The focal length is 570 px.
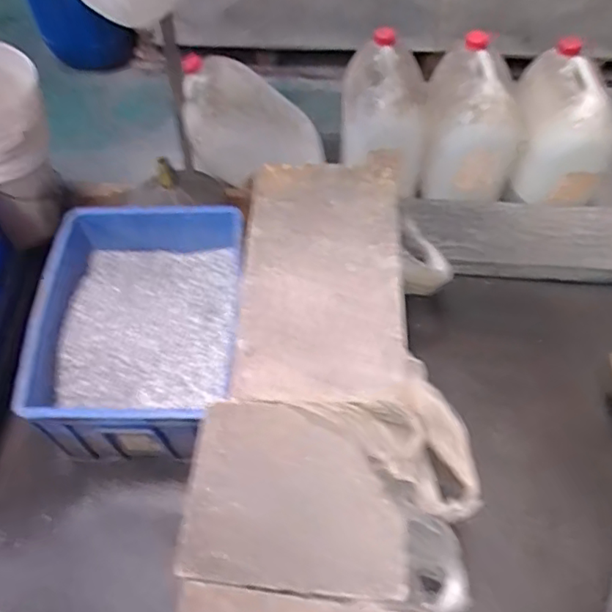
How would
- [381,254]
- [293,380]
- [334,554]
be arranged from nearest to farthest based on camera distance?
[334,554] → [293,380] → [381,254]

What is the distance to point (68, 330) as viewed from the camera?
4.256ft

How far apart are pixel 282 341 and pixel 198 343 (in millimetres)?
286

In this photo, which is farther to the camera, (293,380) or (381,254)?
(381,254)

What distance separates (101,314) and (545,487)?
1095 millimetres

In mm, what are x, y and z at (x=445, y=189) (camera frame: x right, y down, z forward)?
(399, -335, 1671)

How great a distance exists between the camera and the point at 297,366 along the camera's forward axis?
107.3cm

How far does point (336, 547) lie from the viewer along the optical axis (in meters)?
0.89

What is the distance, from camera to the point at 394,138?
1.60 metres

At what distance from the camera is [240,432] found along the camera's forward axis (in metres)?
0.98

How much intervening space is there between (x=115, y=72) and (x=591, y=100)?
6.024ft

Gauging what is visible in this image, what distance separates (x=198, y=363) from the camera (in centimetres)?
126.5

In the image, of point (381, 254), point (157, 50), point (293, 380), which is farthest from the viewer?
point (157, 50)

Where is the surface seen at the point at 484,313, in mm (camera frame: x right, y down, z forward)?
(465, 20, 1513)

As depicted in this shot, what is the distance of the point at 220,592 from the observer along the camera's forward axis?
0.82 meters

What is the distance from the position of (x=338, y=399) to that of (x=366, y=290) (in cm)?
23.1

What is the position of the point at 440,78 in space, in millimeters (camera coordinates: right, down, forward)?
(392, -663, 1700)

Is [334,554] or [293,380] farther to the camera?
[293,380]

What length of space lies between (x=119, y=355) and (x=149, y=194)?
47.9 cm

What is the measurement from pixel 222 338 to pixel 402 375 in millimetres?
449

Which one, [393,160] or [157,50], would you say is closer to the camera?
[393,160]

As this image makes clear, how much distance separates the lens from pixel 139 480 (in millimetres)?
1268

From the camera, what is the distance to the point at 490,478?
4.352 ft
